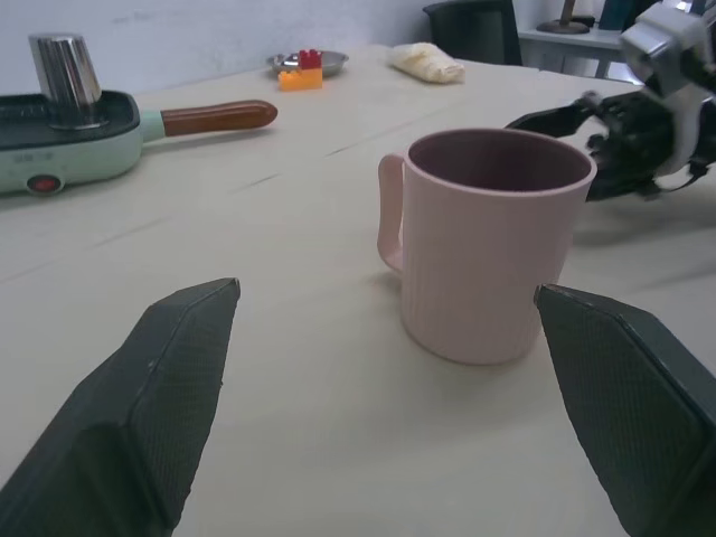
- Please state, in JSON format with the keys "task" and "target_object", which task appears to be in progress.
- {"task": "approaching an object on the table, apparently to grasp it", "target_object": "pink mug"}
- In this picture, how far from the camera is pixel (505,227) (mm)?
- 173 millimeters
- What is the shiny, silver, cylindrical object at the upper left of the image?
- It appears to be a metal cup turned upside down.
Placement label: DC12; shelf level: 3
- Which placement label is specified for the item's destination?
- The specified placement label is DC12.
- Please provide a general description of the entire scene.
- A pink mug stands on a pale tabletop between two dark gripper fingers in the foreground. Behind it are a light green electric pan with a brown handle and a shiny metal cup on it, some red and orange toy bricks by a metal dish, and a cream-coloured item. Part of another robotic device is visible on the right, with a dark chair and another table in the background.
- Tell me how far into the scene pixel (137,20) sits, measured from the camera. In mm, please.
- 630 millimeters
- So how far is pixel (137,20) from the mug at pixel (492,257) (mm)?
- 686 millimeters
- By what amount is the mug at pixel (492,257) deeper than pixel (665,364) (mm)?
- 117 millimeters
